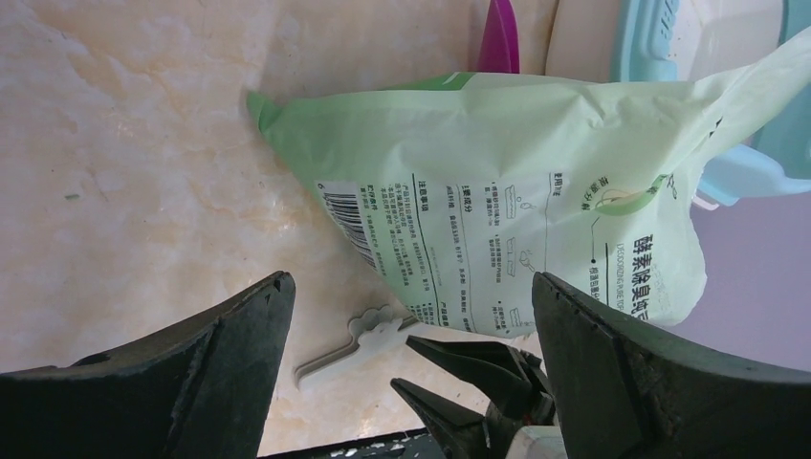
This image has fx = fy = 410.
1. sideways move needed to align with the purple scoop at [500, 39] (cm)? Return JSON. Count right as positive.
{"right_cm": 6.7}
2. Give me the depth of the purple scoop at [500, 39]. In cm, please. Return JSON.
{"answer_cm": 31.6}
